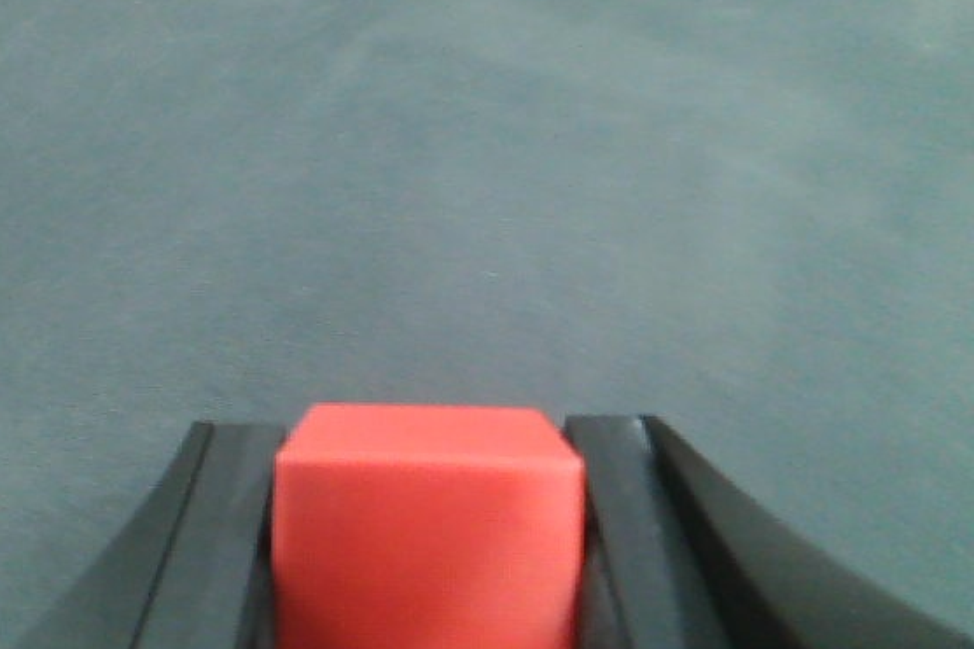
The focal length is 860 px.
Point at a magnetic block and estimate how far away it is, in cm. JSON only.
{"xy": [427, 529], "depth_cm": 9.2}
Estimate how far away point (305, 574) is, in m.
0.09
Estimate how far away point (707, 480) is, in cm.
9.4
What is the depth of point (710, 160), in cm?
49.7
